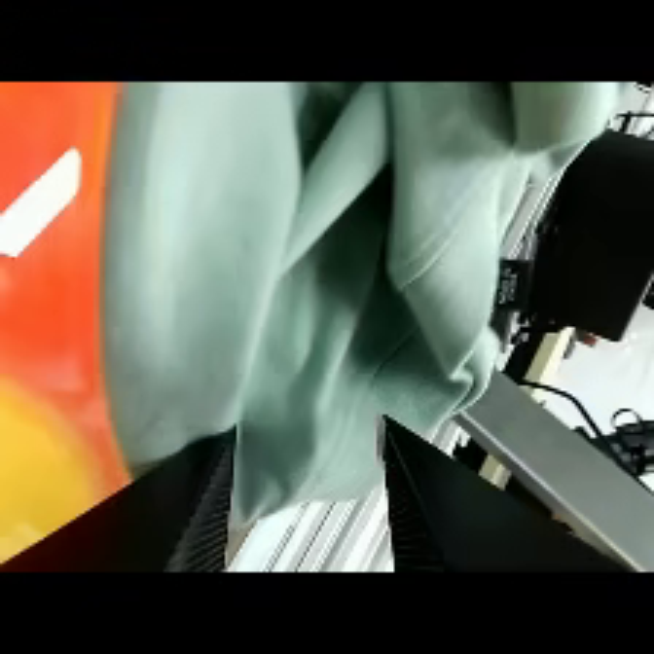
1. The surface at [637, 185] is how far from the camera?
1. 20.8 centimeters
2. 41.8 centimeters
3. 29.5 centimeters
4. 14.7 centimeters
2
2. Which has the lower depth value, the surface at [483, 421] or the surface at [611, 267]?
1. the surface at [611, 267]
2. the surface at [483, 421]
2
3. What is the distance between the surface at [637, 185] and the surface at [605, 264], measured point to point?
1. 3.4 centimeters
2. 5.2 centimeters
2
